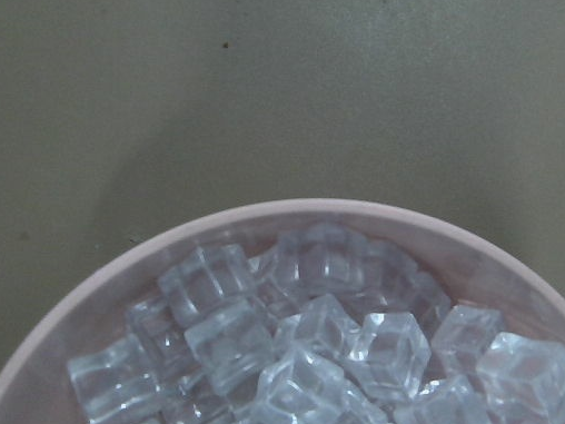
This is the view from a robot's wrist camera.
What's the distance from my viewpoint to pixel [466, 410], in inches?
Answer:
6.9 inches.
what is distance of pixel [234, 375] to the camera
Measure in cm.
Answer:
17.7 centimeters.
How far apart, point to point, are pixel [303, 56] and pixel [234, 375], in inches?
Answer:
5.5 inches.
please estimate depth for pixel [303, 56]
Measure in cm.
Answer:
23.3 centimeters.
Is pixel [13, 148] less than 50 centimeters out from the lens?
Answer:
Yep.
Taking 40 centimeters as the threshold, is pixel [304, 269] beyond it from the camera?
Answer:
Nope.
